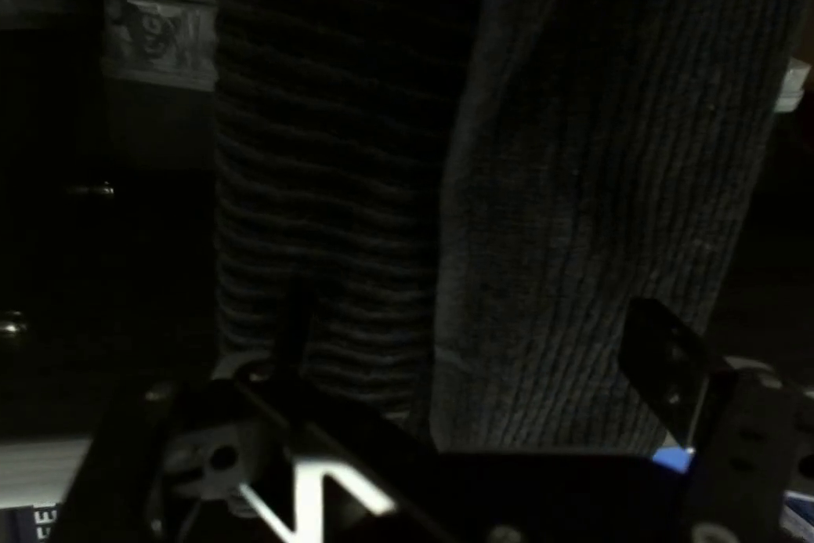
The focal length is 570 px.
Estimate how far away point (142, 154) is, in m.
0.436
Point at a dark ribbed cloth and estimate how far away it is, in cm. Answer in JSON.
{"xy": [602, 144], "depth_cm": 13.6}
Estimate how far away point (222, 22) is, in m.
0.136
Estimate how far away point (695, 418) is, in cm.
12.7
